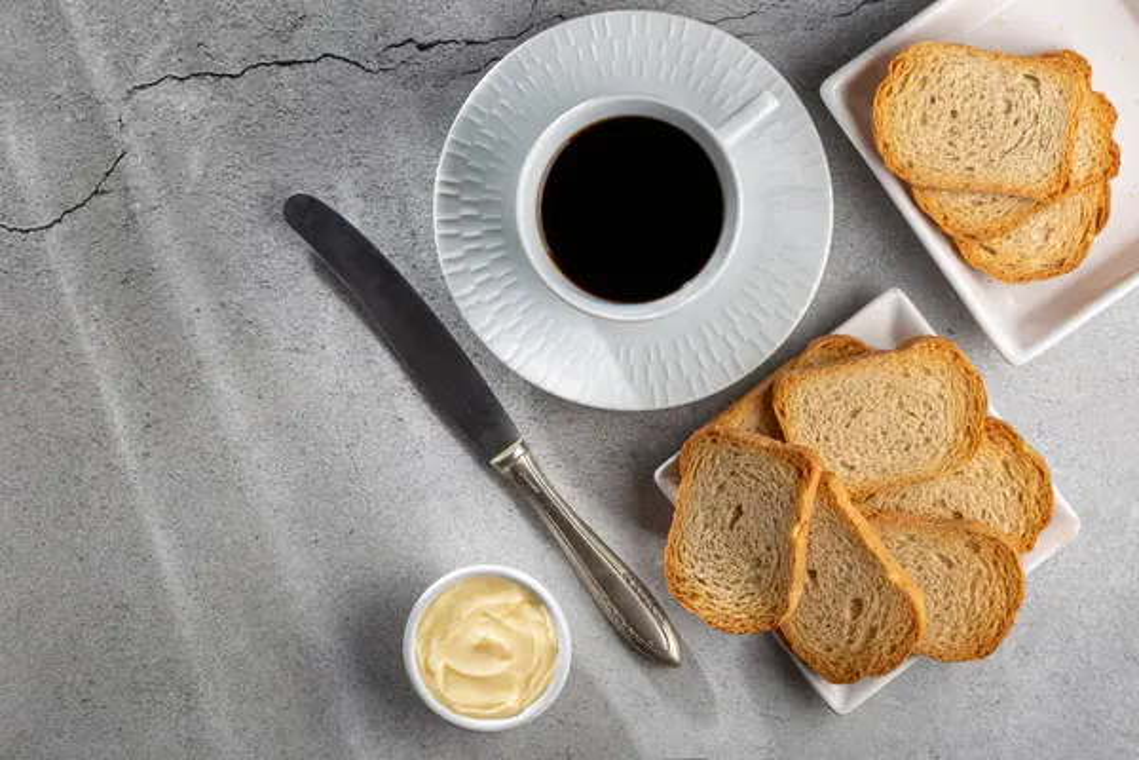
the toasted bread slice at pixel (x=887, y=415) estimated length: 7.9 cm
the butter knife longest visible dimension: 23.0 cm
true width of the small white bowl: 6.2 cm
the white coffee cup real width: 7.7 cm
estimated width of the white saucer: 14.4 cm
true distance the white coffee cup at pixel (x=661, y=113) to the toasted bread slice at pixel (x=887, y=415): 15.1 cm
